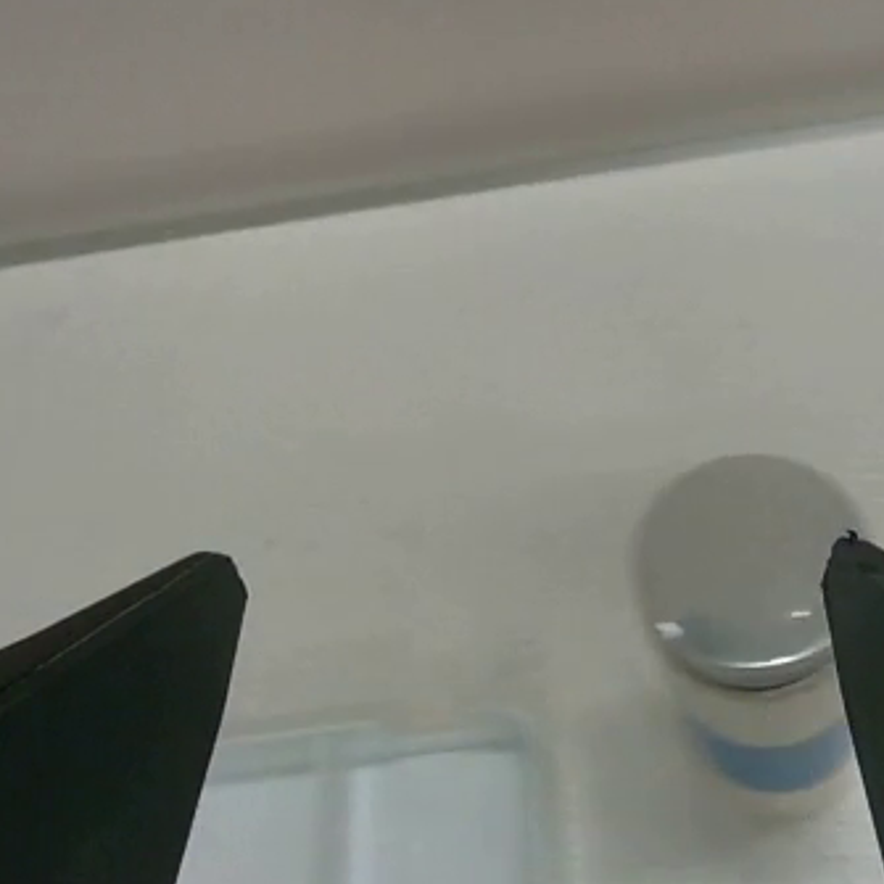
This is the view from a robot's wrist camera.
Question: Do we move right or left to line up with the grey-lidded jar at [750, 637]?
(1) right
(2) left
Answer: (1) right

